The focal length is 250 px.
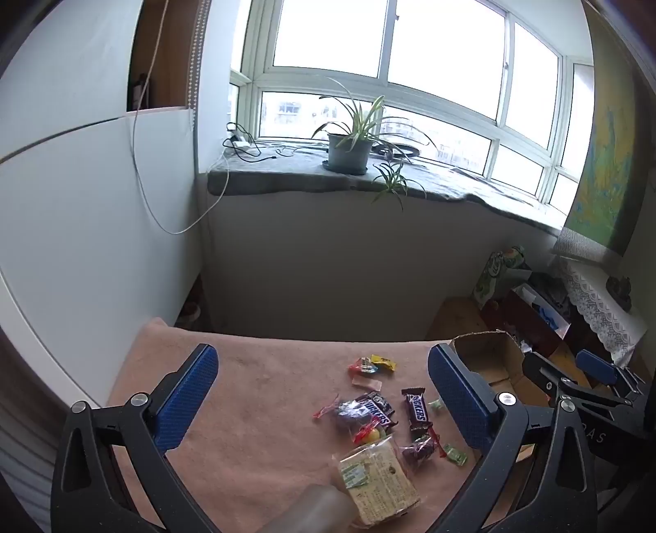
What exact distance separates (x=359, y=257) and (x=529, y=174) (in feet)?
6.018

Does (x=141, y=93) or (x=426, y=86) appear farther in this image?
(x=426, y=86)

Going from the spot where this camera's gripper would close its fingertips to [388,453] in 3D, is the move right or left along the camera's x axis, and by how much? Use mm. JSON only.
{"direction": "right", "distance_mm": 86}

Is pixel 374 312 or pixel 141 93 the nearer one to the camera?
pixel 141 93

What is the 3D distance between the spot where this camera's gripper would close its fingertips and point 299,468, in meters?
0.267

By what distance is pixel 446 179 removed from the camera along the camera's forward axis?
38.94 inches

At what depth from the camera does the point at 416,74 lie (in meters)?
1.102

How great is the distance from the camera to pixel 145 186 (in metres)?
0.401

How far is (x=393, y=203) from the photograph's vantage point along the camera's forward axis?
0.754 metres

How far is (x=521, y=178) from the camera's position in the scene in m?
1.459

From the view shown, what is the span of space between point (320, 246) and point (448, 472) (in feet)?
2.365

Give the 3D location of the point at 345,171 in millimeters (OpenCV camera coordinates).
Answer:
(70, -320, 750)

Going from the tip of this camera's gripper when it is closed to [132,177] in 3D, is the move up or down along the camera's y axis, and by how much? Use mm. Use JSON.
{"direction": "up", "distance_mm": 213}

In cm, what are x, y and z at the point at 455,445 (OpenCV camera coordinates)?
(21.3, 27.8, 29.2)

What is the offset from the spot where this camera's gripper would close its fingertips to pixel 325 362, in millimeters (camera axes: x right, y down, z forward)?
(4, 121, 292)

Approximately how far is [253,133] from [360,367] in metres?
1.353

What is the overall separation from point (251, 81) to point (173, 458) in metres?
1.538

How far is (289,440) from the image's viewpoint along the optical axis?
0.298m

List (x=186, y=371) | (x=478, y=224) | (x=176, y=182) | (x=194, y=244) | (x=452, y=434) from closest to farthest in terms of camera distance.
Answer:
(x=186, y=371)
(x=452, y=434)
(x=176, y=182)
(x=194, y=244)
(x=478, y=224)

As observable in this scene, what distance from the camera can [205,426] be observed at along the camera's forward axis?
291 mm

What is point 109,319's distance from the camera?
1.021 ft

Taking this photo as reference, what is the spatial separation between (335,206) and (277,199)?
6.93 inches

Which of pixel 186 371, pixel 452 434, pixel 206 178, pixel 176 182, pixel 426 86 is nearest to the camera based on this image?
pixel 186 371

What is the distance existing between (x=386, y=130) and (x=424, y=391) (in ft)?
4.742

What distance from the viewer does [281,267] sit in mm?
867

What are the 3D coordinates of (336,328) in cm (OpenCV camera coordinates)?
(5.8, 23.9, 107.0)

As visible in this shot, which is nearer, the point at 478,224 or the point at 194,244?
the point at 194,244
